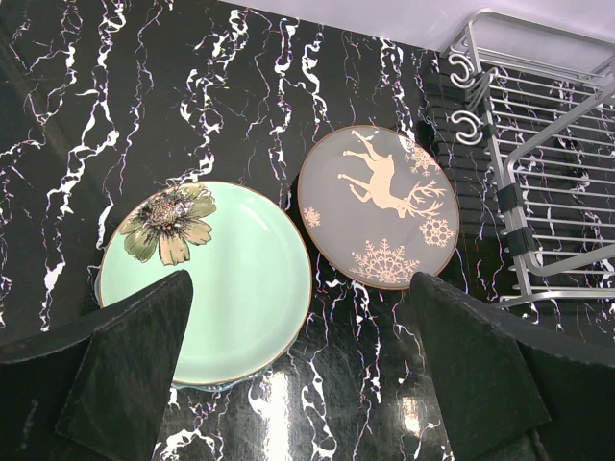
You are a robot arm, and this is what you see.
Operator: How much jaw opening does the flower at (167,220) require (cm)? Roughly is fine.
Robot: 9 centimeters
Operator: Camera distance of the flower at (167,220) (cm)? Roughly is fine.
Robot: 37 centimeters
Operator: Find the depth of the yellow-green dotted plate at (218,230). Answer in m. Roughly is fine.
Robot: 0.39 meters
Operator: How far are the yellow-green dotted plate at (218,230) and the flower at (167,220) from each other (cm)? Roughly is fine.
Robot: 5 centimeters
